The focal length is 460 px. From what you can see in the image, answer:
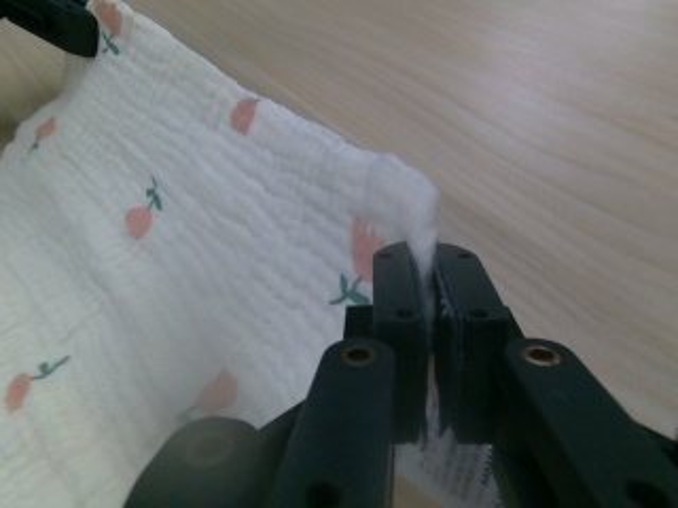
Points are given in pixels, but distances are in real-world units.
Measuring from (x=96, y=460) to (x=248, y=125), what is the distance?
137 mm

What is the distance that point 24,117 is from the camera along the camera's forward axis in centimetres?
33.3

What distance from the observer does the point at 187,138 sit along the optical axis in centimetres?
22.2

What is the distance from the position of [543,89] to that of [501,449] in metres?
0.214

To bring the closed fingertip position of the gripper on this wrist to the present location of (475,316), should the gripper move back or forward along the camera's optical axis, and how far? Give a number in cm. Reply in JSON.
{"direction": "back", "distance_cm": 3.4}

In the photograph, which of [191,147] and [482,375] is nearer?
[482,375]

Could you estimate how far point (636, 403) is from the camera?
0.442ft

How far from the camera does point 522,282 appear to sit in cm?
16.9

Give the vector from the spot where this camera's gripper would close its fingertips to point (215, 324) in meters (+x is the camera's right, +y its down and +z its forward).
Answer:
(-0.066, 0.021, 0.071)

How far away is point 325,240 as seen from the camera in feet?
0.539

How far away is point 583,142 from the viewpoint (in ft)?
0.666

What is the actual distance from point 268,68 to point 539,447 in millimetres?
293

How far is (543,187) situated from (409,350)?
0.487 feet

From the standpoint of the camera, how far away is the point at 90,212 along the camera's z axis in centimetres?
23.9

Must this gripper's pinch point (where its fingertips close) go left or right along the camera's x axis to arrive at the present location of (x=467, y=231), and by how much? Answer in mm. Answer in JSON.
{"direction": "right", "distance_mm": 35}

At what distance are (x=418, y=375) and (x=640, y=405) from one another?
0.102m

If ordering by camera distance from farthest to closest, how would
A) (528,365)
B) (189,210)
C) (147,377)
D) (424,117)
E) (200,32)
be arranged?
(200,32) → (424,117) → (189,210) → (147,377) → (528,365)

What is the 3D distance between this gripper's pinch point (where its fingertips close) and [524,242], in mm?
88

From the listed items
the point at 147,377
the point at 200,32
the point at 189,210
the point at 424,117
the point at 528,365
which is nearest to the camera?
the point at 528,365

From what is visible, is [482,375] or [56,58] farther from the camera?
[56,58]

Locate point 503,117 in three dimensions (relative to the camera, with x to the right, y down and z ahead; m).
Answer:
(0.083, -0.069, 0.225)

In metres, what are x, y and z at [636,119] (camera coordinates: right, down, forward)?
(0.141, -0.064, 0.204)

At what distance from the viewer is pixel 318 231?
0.166 metres

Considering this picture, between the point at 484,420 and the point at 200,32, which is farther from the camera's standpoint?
the point at 200,32

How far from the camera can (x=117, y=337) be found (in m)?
0.195

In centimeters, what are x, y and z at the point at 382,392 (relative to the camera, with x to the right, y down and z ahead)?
(0.6, 1.8, 6.1)

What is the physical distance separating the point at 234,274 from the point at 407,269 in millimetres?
111
